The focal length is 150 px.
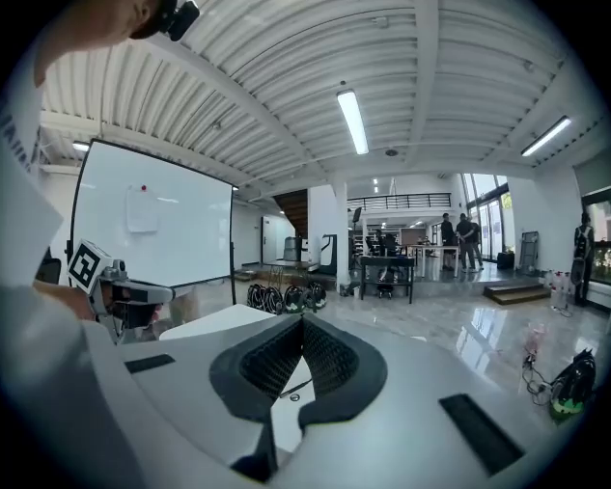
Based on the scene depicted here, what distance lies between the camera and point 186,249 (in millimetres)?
948

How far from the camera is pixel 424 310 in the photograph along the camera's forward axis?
2106 mm

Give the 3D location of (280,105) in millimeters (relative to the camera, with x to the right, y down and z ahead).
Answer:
(-327, -1872, 1496)

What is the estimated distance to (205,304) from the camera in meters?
2.615

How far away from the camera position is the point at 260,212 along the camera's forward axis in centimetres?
581.4

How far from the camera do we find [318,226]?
4359mm

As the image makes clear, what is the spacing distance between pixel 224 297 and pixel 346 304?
2.710 meters

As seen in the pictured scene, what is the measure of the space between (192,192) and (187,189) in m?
0.047

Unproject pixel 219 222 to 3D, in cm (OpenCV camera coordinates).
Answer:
(-80.3, -20.6, 123.9)

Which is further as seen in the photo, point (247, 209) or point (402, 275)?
point (247, 209)

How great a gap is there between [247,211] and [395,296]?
5.500 metres

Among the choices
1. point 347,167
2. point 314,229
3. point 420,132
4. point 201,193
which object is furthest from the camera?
point 314,229

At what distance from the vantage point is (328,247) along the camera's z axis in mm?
4031

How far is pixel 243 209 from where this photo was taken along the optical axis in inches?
206.79

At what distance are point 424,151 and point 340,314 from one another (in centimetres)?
356.5

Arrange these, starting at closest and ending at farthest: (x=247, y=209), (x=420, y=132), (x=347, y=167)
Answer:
(x=420, y=132) < (x=347, y=167) < (x=247, y=209)

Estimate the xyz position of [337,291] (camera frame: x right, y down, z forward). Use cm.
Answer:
(77.8, 115.6, 344.7)

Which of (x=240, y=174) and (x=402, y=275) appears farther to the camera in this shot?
(x=240, y=174)

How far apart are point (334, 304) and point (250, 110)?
3.405 meters

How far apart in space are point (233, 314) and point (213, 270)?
0.429m

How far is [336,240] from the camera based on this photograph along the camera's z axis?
12.712ft

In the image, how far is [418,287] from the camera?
2.730m

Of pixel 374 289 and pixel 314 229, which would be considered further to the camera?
pixel 314 229
